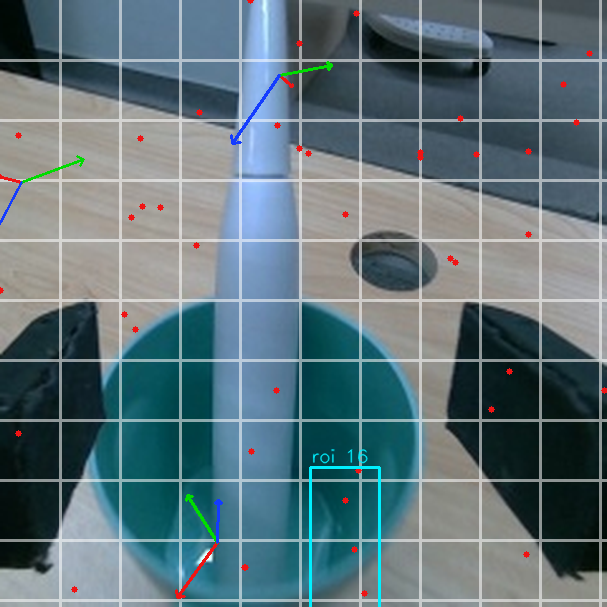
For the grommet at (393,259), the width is 5 centimetres.
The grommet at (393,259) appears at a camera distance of 32 centimetres.
